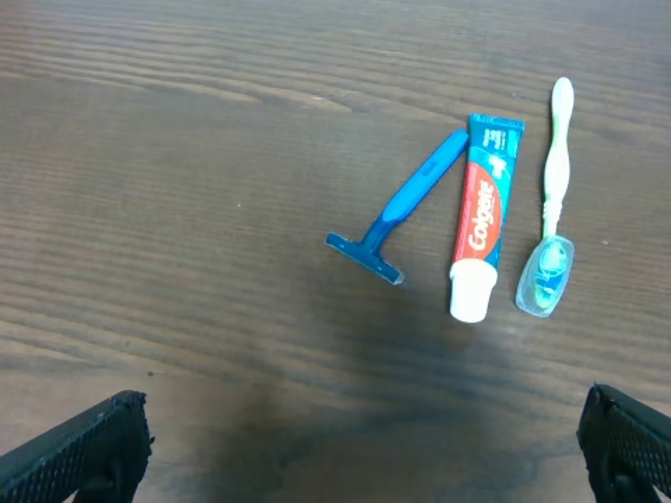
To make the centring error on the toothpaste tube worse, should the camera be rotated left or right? left
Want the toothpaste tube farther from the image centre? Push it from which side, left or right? left
